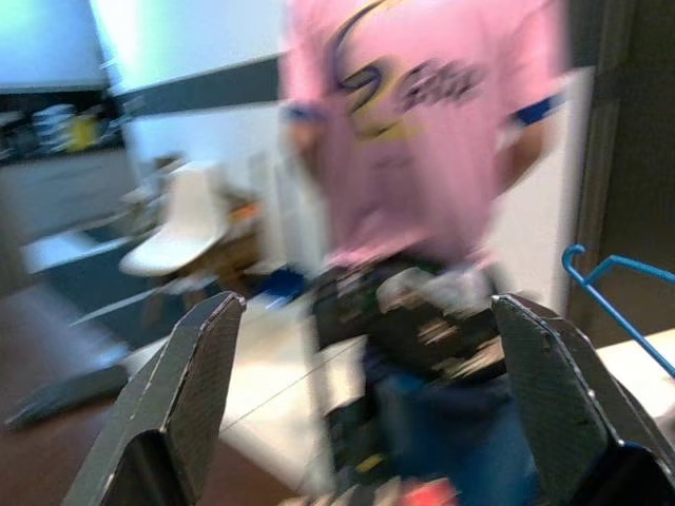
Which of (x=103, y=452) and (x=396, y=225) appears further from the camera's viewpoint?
(x=396, y=225)

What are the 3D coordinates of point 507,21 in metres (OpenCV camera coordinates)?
(0.264, -0.362, 0.675)

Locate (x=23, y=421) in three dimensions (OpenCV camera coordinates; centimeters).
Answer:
(-37.4, 20.1, 50.7)

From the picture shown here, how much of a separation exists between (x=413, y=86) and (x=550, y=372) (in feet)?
2.312

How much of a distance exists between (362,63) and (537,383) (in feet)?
2.402

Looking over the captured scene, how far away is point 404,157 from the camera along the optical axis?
76.8cm

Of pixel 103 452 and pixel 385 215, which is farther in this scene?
pixel 385 215

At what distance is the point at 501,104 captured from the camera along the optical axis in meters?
0.727

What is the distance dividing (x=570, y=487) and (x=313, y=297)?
0.862 meters

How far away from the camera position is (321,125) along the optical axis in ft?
2.747

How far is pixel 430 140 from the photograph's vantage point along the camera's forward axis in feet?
2.429

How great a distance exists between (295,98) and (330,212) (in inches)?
9.52

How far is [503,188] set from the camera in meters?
0.805

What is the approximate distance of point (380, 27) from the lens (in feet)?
2.314

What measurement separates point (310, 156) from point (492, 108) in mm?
359

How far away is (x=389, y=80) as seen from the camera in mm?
724

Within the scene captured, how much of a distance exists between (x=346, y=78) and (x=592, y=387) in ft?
2.497

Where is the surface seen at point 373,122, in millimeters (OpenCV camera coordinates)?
(59, -228, 765)

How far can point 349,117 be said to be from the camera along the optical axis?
30.96 inches

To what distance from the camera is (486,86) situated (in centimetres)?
70.8
